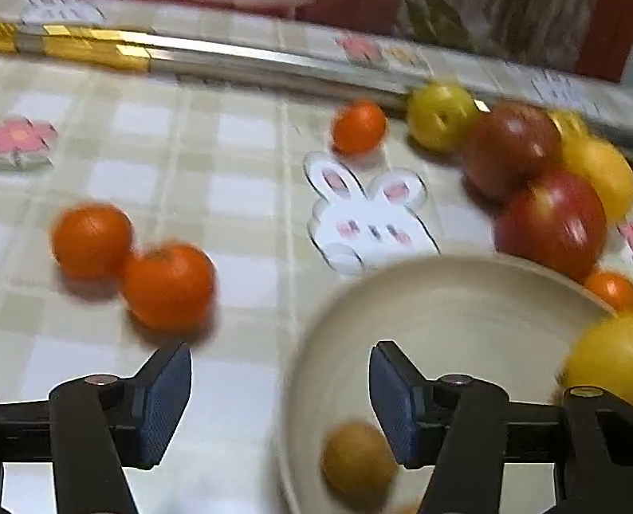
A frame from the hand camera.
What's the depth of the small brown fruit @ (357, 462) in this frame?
Its depth is about 19.6 centimetres.
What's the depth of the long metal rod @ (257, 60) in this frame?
Its depth is about 39.3 centimetres.
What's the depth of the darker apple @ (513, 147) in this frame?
Its depth is about 33.6 centimetres.
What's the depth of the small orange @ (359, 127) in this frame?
Its depth is about 35.3 centimetres.
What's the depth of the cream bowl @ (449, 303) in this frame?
Its depth is about 28.2 centimetres.
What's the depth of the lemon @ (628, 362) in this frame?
Its depth is about 22.2 centimetres.
